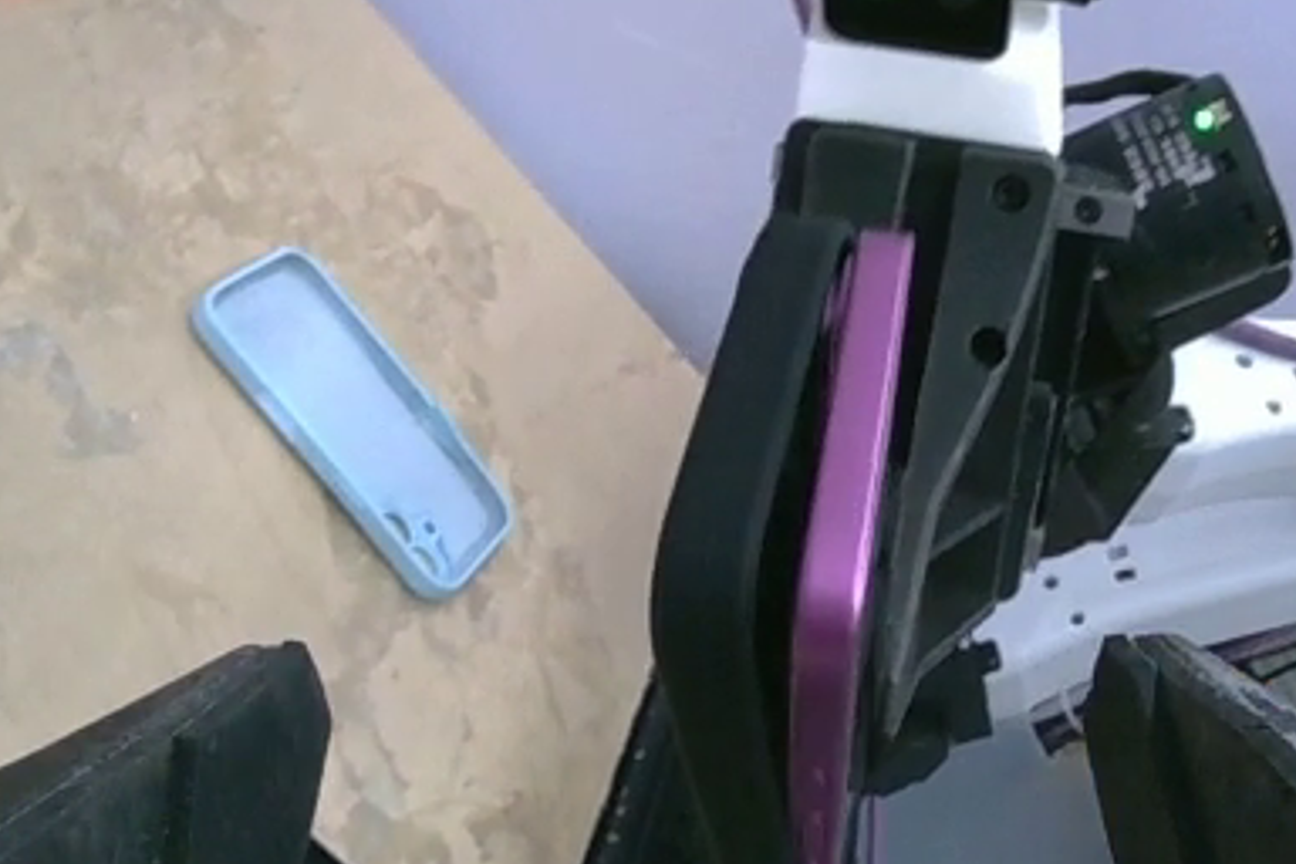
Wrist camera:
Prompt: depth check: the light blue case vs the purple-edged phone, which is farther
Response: the light blue case

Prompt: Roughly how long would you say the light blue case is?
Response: 153 millimetres

